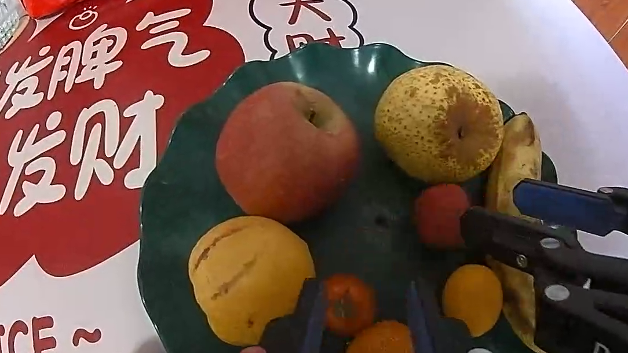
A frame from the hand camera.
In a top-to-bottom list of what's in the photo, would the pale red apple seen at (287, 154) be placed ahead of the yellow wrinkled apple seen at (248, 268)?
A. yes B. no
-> A
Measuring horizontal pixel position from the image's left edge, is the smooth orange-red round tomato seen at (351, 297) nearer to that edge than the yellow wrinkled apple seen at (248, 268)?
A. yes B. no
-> B
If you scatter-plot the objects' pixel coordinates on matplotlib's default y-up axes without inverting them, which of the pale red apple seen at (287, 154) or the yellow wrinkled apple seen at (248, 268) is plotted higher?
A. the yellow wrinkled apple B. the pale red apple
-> A
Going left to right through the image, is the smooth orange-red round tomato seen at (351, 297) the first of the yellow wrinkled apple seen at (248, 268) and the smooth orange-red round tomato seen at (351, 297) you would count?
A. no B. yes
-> A
